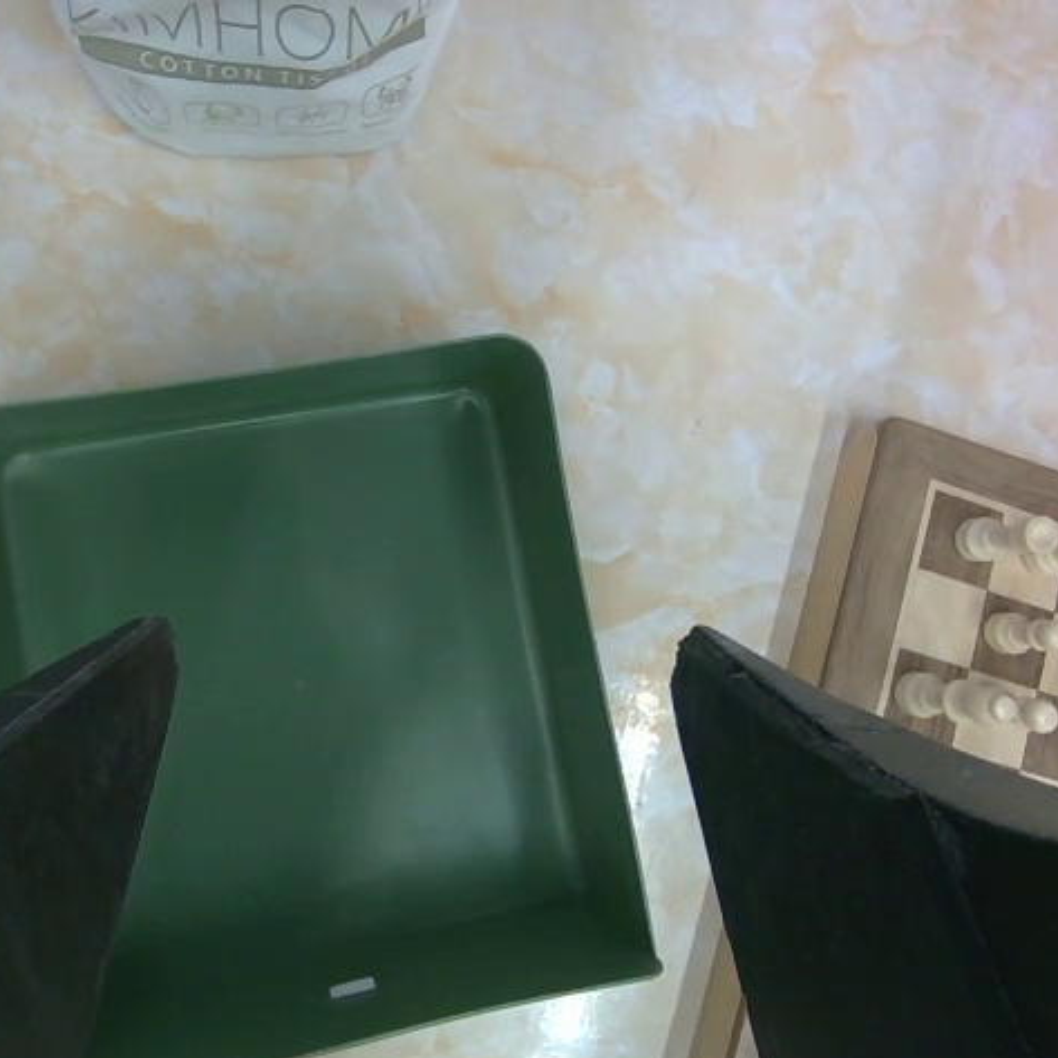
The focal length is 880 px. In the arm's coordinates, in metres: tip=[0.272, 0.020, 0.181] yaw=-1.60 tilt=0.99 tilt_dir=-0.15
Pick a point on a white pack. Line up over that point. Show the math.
White pack: pixel (209, 77)
Going straight down, the gripper lands at: (344, 644)
Offset right in the image ≈ -0.046 m
Offset up in the image ≈ 0.171 m
Image right, in the arm's axes = (cos(yaw), sin(yaw)) = (cos(-1.60), sin(-1.60)) = (-0.029, -1.000)
Image up, in the arm's axes = (-sin(yaw), cos(yaw)) = (1.000, -0.029)
Move = offset right × image right + offset up × image up = -0.046 × (-0.029, -1.000) + 0.171 × (1.000, -0.029) = (0.172, 0.041) m
New position = tip + move = (0.272, 0.020) + (0.172, 0.041) = (0.444, 0.061) m
Distance to move = √(0.172² + 0.041²) = 0.177 m
Lined up before moving (within 0.02 m)? 0.177 ≥ 0.02, so no
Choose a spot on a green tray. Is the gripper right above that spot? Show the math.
Green tray: pixel (388, 817)
Going straight down, the gripper lands at: (344, 644)
Offset right in the image ≈ 0.016 m
Offset up in the image ≈ -0.061 m
Image right, in the arm's axes = (cos(yaw), sin(yaw)) = (cos(-1.60), sin(-1.60)) = (-0.029, -1.000)
Image up, in the arm's axes = (-sin(yaw), cos(yaw)) = (1.000, -0.029)
Move = offset right × image right + offset up × image up = 0.016 × (-0.029, -1.000) + (-0.061) × (1.000, -0.029) = (-0.061, -0.014) m
New position = tip + move = (0.272, 0.020) + (-0.061, -0.014) = (0.211, 0.006) m
Distance to move = √((-0.061)² + (-0.014)²) = 0.063 m
Lined up (within 0.02 m)? 0.063 ≥ 0.02, so no
